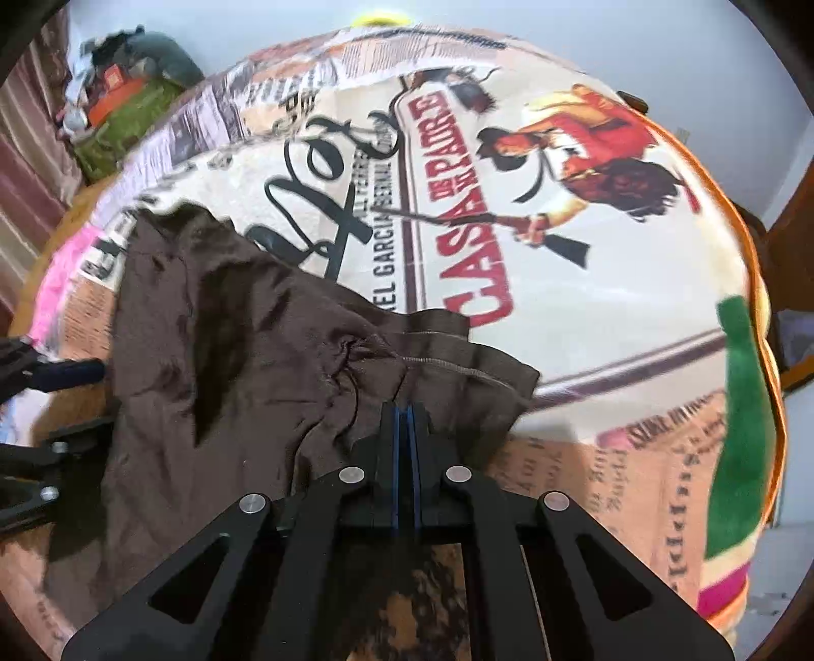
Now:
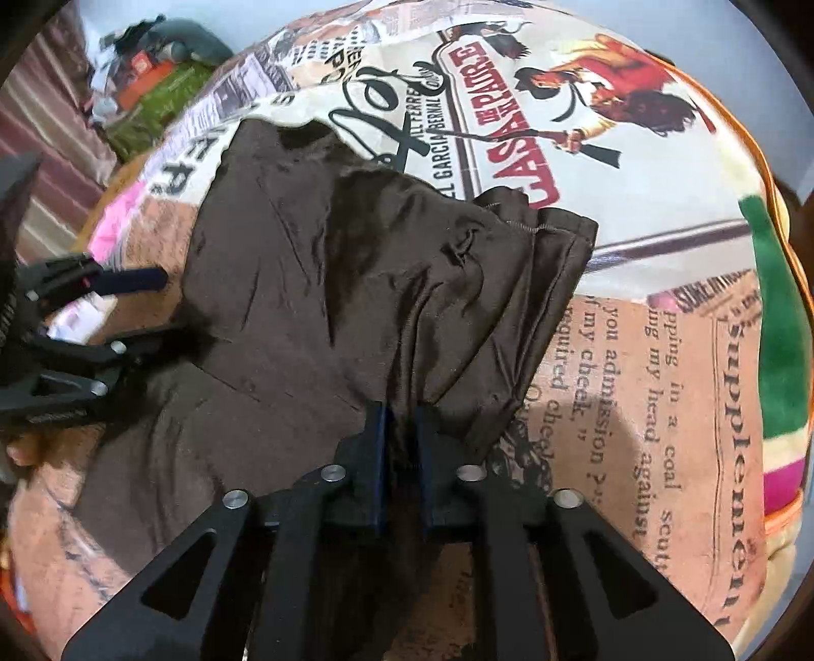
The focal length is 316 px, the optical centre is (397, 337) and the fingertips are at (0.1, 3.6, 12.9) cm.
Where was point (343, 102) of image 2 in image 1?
[283, 170]
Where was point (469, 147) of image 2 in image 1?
[416, 233]
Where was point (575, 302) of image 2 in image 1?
[515, 447]
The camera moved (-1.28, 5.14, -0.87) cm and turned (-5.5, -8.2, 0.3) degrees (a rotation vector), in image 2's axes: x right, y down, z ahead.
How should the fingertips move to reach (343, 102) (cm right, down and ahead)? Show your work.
Same point in image 1: (283, 170)
Lens distortion: too large to triangulate
Estimated depth ~ 20.6 cm
Right of the camera ~ -4.4 cm
Down from the camera ~ -19.6 cm
From the fingertips = (right, down, depth) - fingertips = (-4.4, -19.6, 20.6) - (0.1, 3.6, 12.9) = (-4.5, -23.2, 7.7) cm
Is that point where the fingertips would close? no
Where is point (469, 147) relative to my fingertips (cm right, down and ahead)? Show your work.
Same point in image 1: (416, 233)
Lens distortion: too large to triangulate
Estimated depth ~ 19.3 cm
Right of the camera ~ 5.2 cm
Down from the camera ~ -13.7 cm
From the fingertips = (right, down, depth) - fingertips = (5.2, -13.7, 19.3) - (0.1, 3.6, 12.9) = (5.1, -17.3, 6.4) cm
Is that point where the fingertips would close? no
